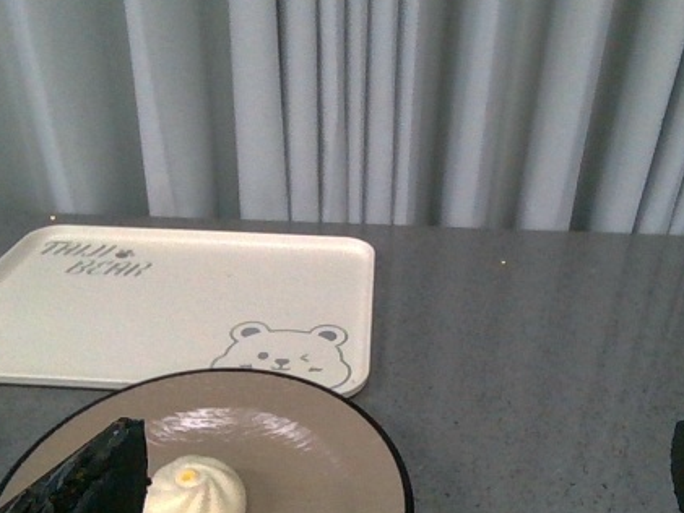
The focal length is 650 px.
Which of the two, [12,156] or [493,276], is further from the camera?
[12,156]

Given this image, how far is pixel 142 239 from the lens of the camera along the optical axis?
0.707m

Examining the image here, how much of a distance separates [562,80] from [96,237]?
1.710ft

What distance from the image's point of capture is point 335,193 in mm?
740

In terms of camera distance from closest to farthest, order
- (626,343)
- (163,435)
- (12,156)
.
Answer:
1. (163,435)
2. (626,343)
3. (12,156)

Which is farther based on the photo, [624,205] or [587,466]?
[624,205]

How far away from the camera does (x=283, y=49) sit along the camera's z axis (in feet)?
2.208

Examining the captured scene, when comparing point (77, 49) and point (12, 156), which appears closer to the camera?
point (77, 49)

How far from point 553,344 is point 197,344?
0.978 feet

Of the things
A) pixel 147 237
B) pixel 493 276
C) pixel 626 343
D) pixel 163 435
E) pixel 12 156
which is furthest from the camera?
pixel 12 156

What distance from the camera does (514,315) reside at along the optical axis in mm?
586

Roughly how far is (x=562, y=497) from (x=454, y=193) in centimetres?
41.9

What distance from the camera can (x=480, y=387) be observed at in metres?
0.488

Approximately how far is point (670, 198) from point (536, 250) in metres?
0.163

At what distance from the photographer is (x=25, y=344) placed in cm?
52.8

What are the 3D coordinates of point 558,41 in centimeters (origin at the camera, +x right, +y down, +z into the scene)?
(21.7, -21.6, 66.1)

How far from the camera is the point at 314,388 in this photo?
420 millimetres

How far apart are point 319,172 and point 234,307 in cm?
21.9

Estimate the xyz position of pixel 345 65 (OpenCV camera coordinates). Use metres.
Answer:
(0.003, -0.195, 0.674)

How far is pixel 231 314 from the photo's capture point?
0.573 meters

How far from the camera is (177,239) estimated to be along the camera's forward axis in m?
0.704

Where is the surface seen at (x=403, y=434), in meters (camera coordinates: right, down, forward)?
(0.043, 0.123, 0.439)

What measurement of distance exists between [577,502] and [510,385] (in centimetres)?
11.7
